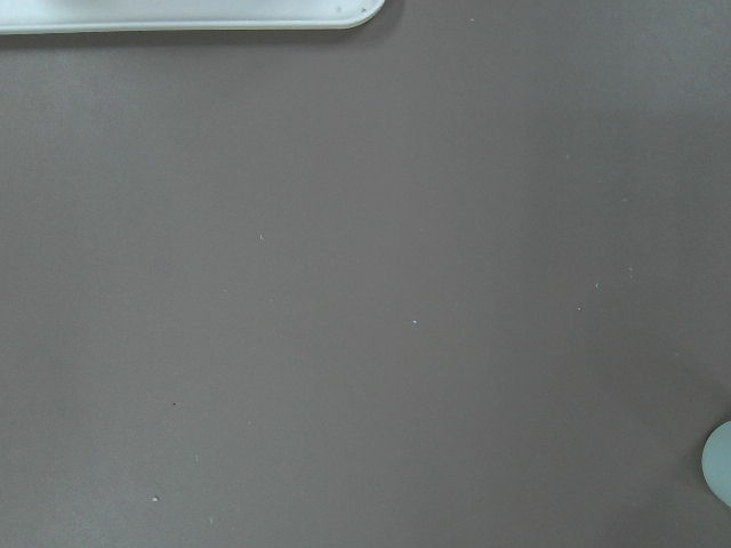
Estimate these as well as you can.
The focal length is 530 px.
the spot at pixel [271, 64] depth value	35 centimeters.
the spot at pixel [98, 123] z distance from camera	35 centimeters.
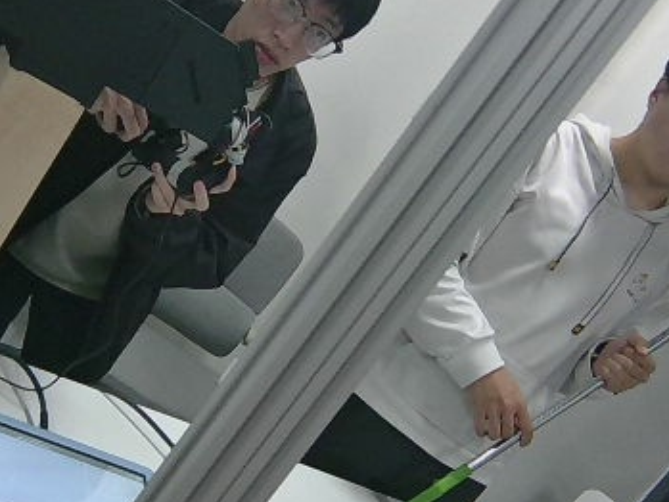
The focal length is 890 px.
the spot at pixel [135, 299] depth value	144 centimeters.
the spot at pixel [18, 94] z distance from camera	97 centimeters.
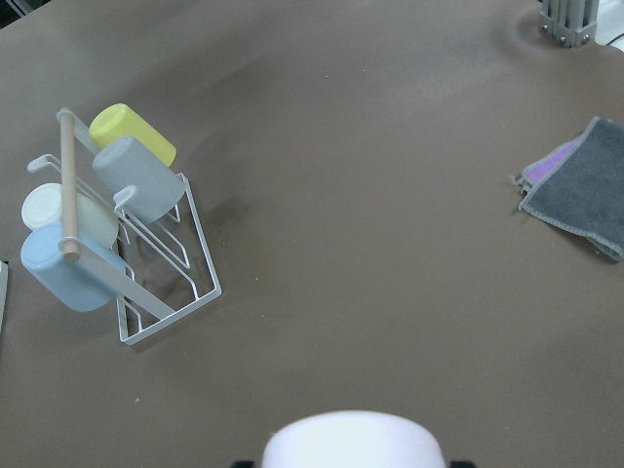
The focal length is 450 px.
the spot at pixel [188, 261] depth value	58 centimeters.
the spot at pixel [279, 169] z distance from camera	62 centimeters.
